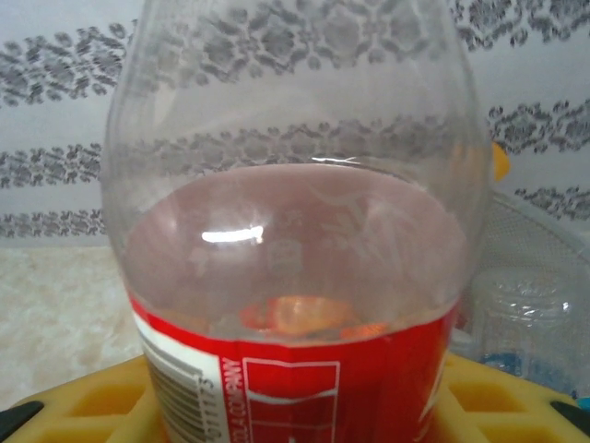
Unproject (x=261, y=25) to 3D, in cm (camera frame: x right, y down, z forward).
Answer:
(-3.0, -17.5, 31.5)

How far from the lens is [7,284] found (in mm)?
672

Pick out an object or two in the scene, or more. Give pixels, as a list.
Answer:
- bottle (295, 231)

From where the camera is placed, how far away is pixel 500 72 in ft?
1.104

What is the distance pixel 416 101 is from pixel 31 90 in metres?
0.418

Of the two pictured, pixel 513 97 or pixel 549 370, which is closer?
pixel 549 370

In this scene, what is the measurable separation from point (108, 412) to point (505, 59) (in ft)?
1.282

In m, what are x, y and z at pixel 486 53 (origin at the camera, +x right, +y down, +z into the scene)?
(0.172, -0.155, 0.324)

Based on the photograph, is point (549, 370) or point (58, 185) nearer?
point (549, 370)

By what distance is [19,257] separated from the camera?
0.707 m

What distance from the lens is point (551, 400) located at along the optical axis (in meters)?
0.063

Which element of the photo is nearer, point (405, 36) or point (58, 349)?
point (405, 36)

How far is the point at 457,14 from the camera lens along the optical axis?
30.0 centimetres

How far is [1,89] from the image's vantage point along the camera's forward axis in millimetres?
408

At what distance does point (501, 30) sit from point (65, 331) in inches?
27.92

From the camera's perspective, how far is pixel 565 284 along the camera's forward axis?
0.239m

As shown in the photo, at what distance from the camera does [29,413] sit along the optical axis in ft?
0.198

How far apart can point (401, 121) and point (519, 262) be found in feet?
0.525
